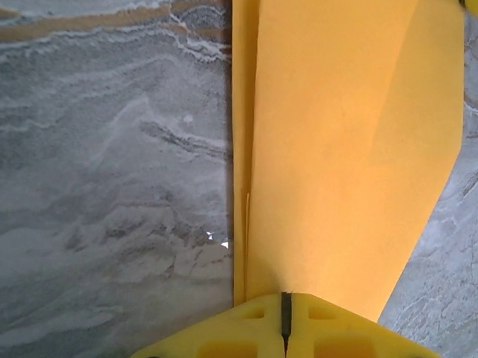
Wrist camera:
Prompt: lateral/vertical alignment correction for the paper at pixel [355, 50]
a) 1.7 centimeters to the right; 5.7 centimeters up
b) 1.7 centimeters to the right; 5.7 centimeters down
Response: a

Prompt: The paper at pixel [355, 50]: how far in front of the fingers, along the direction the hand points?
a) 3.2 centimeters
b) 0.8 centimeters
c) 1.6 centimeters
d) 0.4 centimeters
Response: a

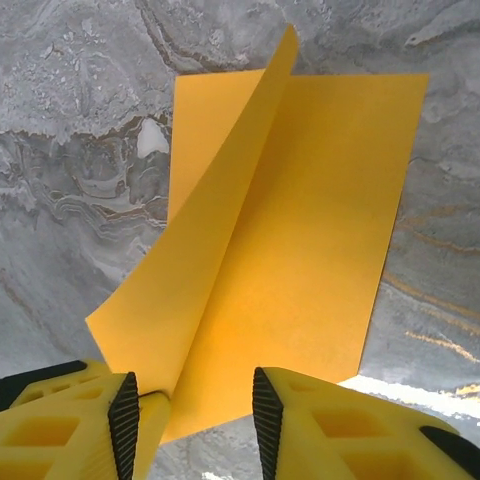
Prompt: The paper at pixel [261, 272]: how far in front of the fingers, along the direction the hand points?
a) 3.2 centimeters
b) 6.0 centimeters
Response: b

